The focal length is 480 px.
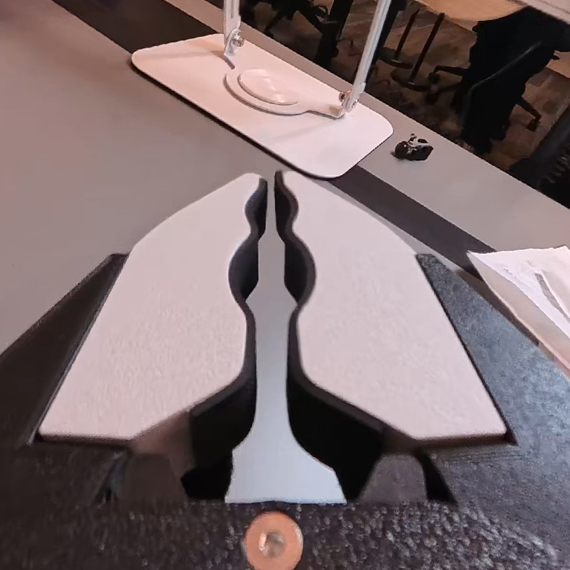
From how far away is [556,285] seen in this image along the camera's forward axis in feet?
1.13

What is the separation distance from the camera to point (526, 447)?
0.07 meters

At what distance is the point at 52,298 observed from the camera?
0.756 ft

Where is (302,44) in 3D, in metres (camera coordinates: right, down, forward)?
(0.102, -1.377, 2.524)

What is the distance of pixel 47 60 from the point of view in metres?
0.36

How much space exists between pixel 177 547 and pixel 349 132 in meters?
0.42

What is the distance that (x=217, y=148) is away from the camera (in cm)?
35.6

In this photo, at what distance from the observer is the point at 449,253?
35.5 cm

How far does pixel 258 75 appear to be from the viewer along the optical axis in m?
0.44

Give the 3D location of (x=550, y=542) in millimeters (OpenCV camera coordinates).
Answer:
(29, 27, 59)

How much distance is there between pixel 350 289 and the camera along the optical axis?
89 millimetres

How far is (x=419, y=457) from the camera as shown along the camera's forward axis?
0.07m

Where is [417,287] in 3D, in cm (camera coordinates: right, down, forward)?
(2.4, -0.1, 9.0)
